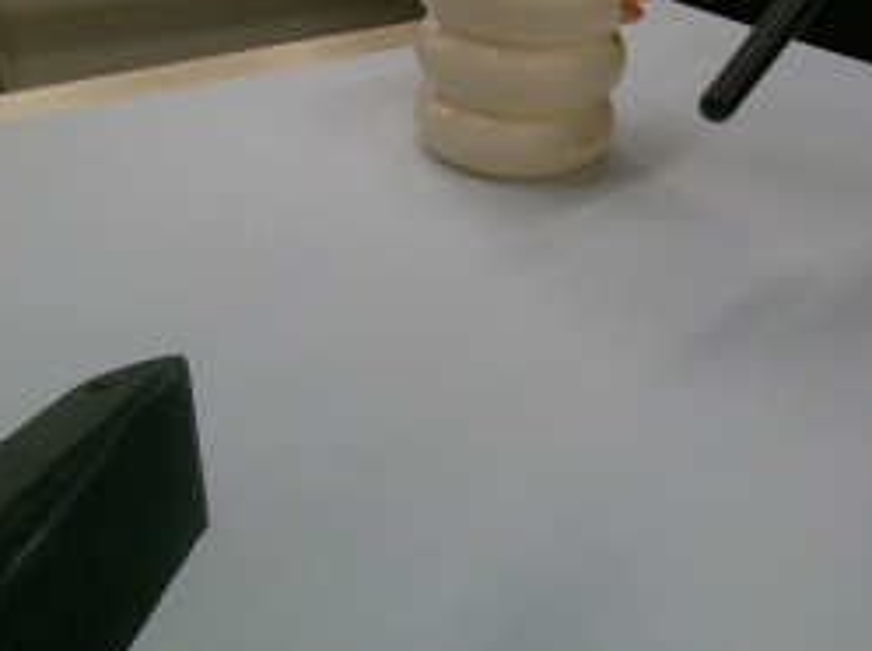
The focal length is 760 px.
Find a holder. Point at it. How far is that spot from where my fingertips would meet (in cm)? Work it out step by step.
Where the fingertips would meet: at (548, 383), depth: about 11.4 cm
Holder: at (523, 57), depth: about 33.4 cm
Forward = object depth - fingertip depth = 33.4 - 11.4 = 22.0 cm
Right of the fingertips: about 0.8 cm
Down from the fingertips: about -12.9 cm
Straight-line distance = sqrt(forward^2 + right^2 + down^2) = sqrt(22.0^2 + 0.8^2 + (-12.9)^2) = 25.5 cm
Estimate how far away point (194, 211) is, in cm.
32.8
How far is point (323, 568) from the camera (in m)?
0.19
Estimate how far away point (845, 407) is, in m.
0.26
